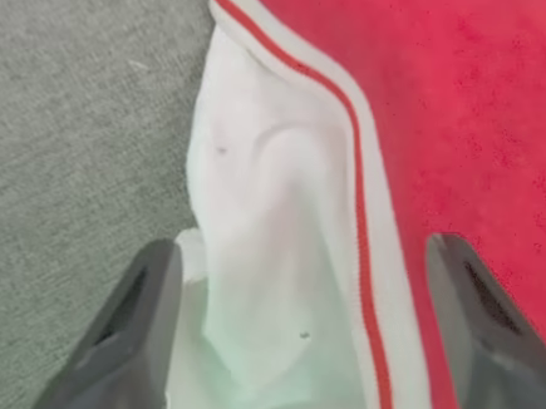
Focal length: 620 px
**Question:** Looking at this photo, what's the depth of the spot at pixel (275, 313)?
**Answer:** Approx. 14.6 cm

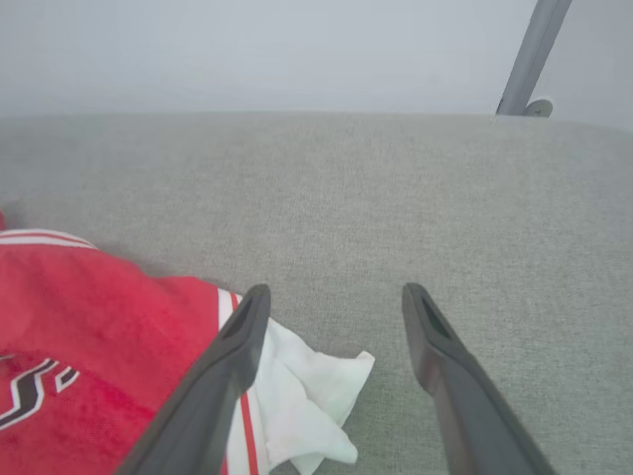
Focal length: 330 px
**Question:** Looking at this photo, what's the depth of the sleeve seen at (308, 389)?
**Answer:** Approx. 17.3 cm

